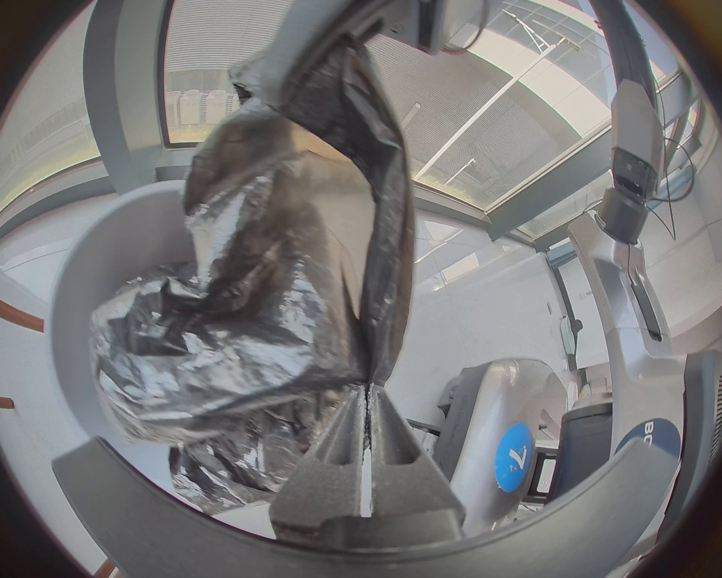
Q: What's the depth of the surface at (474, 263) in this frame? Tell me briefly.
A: The depth of the surface at (474, 263) is 0.752 metres.
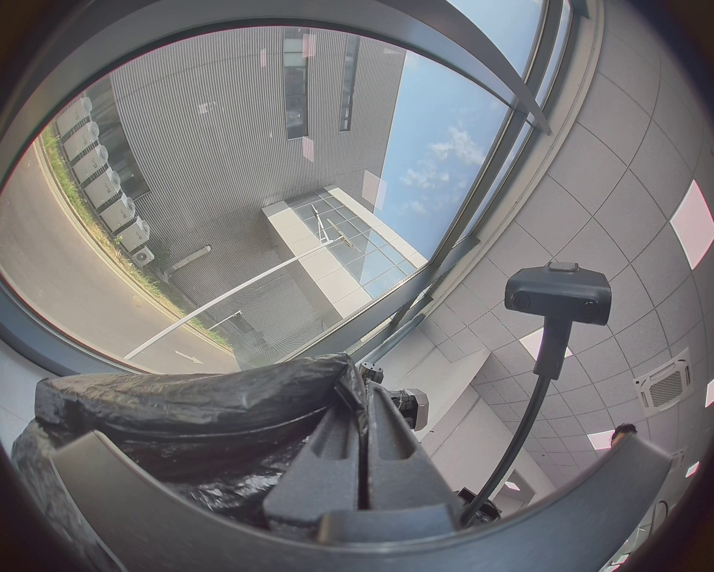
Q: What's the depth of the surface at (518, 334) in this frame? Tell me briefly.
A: The depth of the surface at (518, 334) is 2.163 metres.
